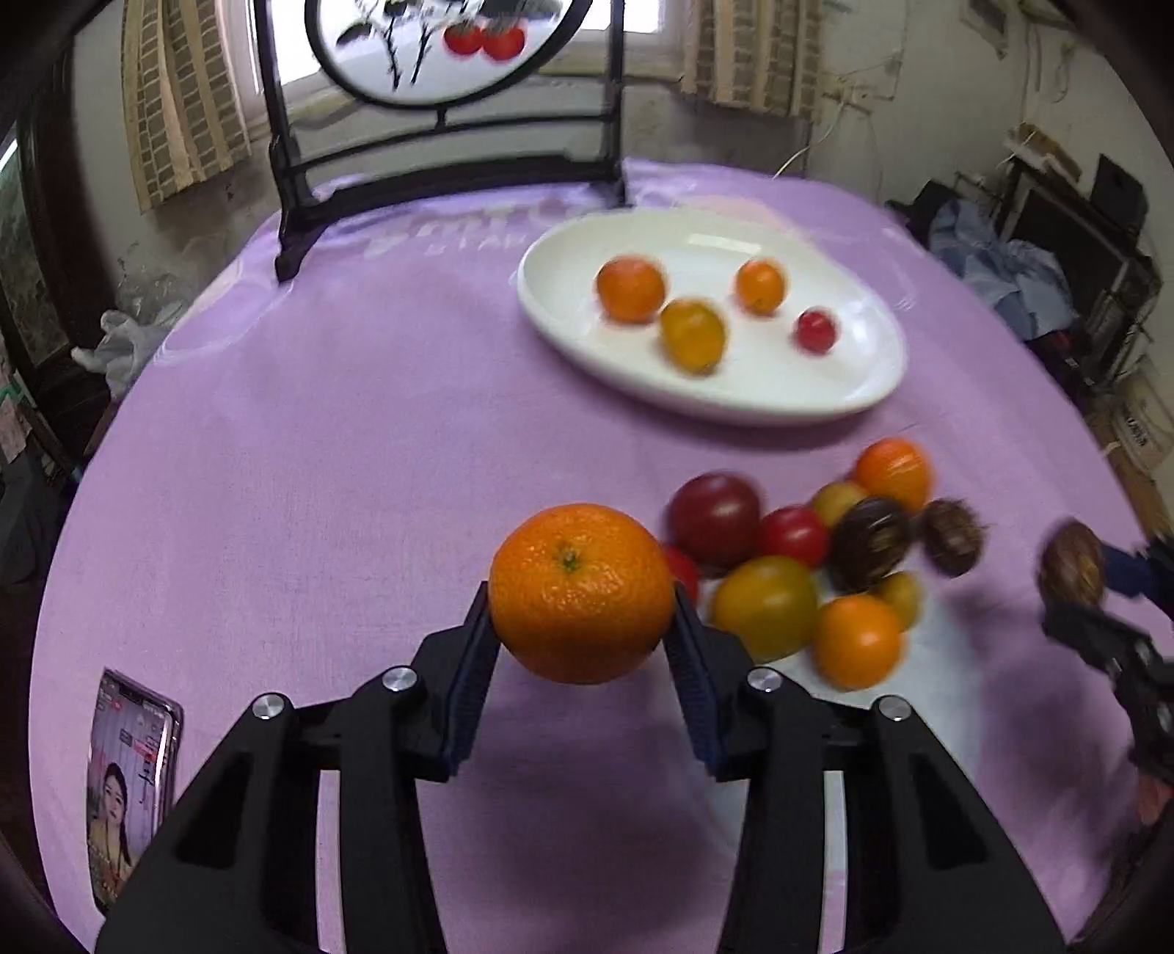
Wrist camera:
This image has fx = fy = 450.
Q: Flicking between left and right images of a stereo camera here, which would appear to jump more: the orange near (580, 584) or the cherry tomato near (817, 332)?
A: the orange
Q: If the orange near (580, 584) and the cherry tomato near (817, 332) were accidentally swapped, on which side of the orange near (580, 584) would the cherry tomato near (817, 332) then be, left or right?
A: left
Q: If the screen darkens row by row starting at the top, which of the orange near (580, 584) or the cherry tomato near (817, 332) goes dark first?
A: the cherry tomato
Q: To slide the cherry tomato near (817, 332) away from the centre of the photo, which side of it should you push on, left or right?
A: left
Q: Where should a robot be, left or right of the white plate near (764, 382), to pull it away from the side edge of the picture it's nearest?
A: left
